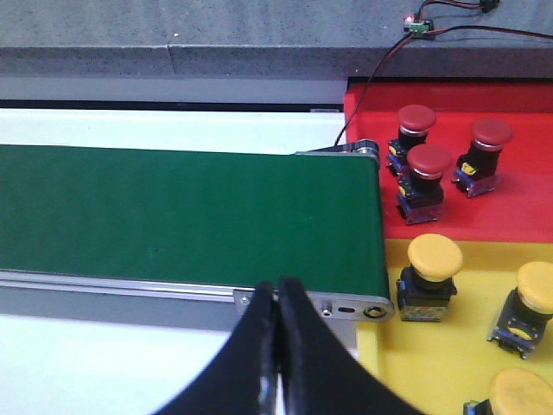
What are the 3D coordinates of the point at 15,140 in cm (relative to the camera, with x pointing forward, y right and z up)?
(55.5, -33.3, 7.4)

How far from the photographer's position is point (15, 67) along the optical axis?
545 millimetres

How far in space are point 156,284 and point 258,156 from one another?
0.512 ft

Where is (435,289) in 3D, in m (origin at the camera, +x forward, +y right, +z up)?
(0.321, 0.121, -0.068)

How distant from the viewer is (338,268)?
312 mm

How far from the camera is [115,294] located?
32.4cm

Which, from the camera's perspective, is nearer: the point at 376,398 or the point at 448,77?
the point at 376,398

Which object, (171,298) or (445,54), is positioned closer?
(171,298)

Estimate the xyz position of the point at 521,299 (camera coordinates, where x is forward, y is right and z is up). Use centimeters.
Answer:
(29.2, 16.8, -6.9)

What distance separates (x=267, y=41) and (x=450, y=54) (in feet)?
0.688

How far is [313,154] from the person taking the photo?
1.321 ft

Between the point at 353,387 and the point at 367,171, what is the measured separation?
32.9cm

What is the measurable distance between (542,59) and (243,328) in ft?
1.731

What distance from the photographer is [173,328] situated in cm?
36.1

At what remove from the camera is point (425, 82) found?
1.721 feet

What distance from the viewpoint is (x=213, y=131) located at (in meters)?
0.550

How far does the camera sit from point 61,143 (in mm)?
546

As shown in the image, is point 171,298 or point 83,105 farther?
point 83,105

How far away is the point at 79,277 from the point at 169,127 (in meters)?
0.285

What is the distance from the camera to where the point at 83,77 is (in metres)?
0.557

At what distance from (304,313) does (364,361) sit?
23.5cm

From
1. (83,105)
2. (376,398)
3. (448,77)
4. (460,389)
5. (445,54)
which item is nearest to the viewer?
(376,398)

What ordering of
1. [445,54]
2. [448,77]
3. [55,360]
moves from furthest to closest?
[448,77] > [445,54] > [55,360]
